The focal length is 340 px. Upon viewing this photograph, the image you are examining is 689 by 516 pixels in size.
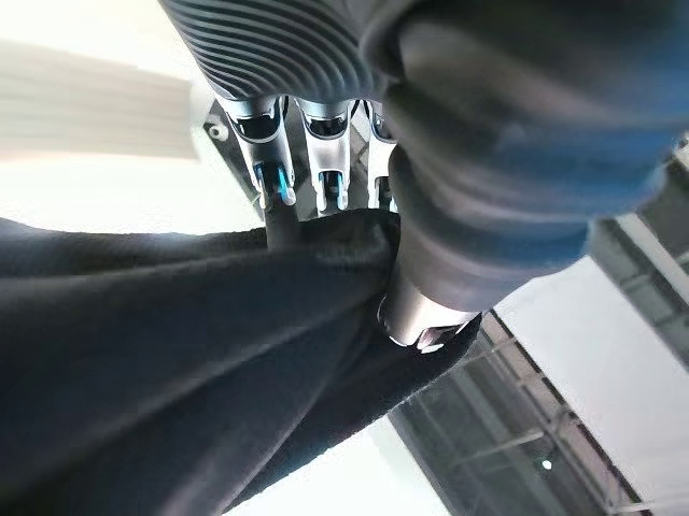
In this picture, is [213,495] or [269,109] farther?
[269,109]

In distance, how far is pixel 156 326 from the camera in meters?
0.065

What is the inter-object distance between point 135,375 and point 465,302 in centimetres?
6.6

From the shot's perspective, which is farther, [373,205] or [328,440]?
[373,205]

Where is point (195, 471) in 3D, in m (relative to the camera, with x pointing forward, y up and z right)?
(0.064, -0.037, -0.031)

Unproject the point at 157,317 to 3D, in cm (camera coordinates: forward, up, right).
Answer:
(6.5, -0.8, -3.9)

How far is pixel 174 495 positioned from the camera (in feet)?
0.203

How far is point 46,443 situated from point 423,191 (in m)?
0.072

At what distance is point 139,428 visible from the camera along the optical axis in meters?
0.059

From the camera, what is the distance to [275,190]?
146 mm

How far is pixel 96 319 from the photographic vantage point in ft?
0.197

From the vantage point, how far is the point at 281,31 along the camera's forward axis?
67 millimetres

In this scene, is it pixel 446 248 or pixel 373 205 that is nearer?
pixel 446 248

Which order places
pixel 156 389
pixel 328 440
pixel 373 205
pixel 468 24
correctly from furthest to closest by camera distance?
pixel 373 205, pixel 328 440, pixel 156 389, pixel 468 24

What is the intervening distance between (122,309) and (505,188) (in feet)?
0.230

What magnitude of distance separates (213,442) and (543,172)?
7.4cm

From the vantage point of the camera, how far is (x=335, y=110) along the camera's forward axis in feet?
0.408

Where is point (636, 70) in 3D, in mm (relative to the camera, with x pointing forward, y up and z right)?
(37, 23, 30)

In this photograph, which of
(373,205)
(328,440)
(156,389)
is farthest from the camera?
(373,205)

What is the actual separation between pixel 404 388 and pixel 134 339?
74 mm

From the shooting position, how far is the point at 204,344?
0.068 m

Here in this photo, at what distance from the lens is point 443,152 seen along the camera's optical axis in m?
0.051

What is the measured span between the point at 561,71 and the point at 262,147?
122 millimetres
